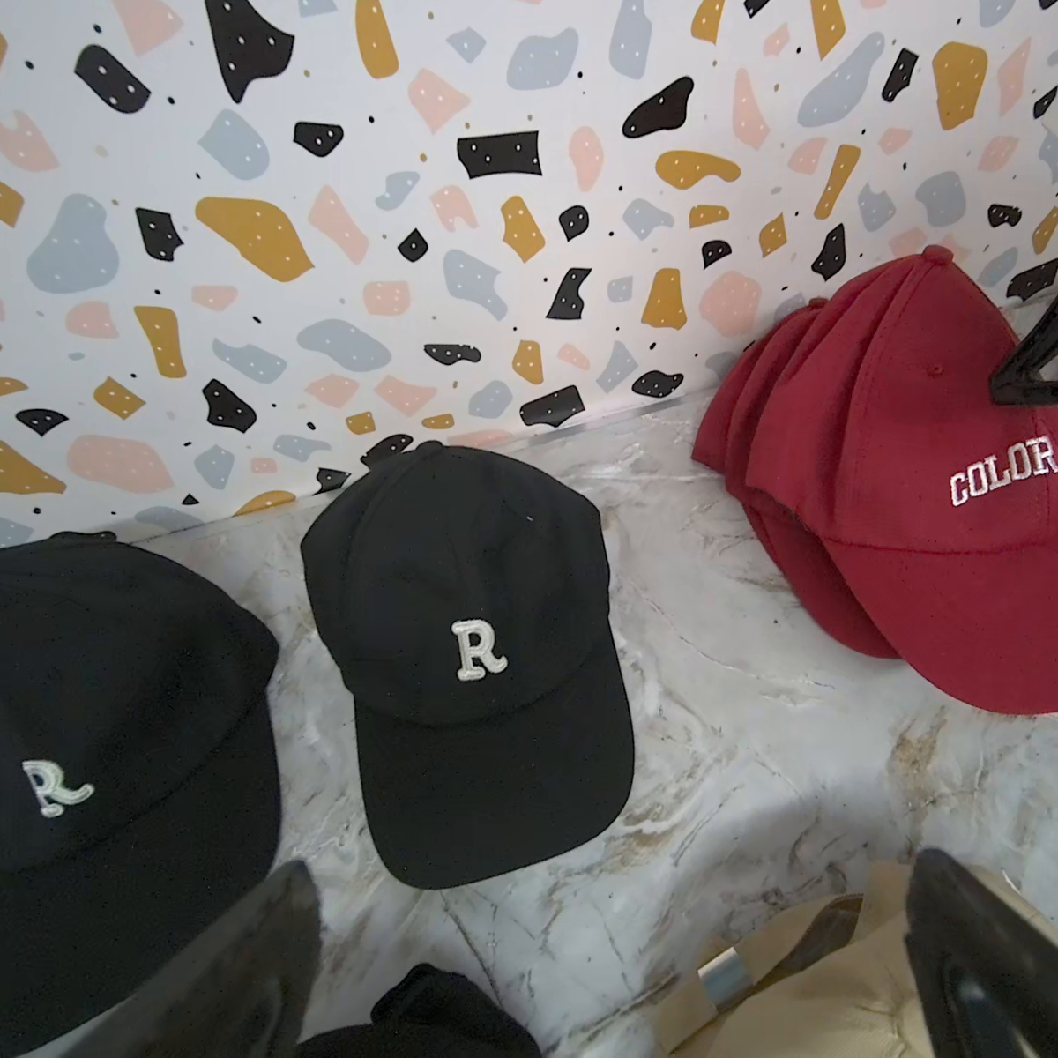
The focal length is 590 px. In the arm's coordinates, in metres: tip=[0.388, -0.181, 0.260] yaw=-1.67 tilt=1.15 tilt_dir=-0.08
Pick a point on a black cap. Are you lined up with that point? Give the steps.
Black cap: pixel (69, 670)
Where the gripper would land if it went straight down: (635, 1002)
Offset right in the picture ≈ -0.285 m
Offset up in the picture ≈ 0.125 m
Picture right, in the arm's axes = (cos(yaw), sin(yaw)) = (cos(-1.67), sin(-1.67)) = (-0.099, -0.995)
Picture up, in the arm's axes = (-sin(yaw), cos(yaw)) = (0.995, -0.099)
Move = offset right * picture right + offset up * picture up = -0.285 * (-0.099, -0.995) + 0.125 * (0.995, -0.099) = (0.153, 0.271) m
Target = tip + move = (0.388, -0.181) + (0.153, 0.271) = (0.541, 0.090) m
Distance to move = sqrt(0.153^2 + 0.271^2) = 0.311 m
Lined up (within 0.02 m)? 0.311 >= 0.02, so no
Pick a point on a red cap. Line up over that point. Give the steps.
Red cap: pixel (992, 567)
Where the gripper would land if it went straight down: (635, 1002)
Offset right in the picture ≈ 0.196 m
Offset up in the picture ≈ 0.169 m
Picture right, in the arm's axes = (cos(yaw), sin(yaw)) = (cos(-1.67), sin(-1.67)) = (-0.099, -0.995)
Picture up, in the arm's axes = (-sin(yaw), cos(yaw)) = (0.995, -0.099)
Move = offset right * picture right + offset up * picture up = 0.196 * (-0.099, -0.995) + 0.169 * (0.995, -0.099) = (0.149, -0.212) m
Target = tip + move = (0.388, -0.181) + (0.149, -0.212) = (0.537, -0.393) m
Distance to move = sqrt(0.149^2 + (-0.212)^2) = 0.259 m
Already lined up (within 0.02 m)? 0.259 >= 0.02, so no
